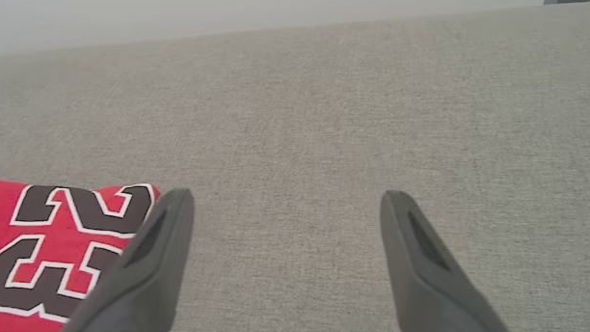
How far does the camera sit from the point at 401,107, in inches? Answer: roughly 13.3 inches
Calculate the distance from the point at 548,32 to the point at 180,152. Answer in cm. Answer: roughly 31.0 centimetres
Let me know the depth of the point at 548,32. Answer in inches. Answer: roughly 15.3 inches
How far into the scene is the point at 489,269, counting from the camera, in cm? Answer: roughly 24.3 centimetres
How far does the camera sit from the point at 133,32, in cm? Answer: roughly 72.7 centimetres
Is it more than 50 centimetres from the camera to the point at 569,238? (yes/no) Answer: no
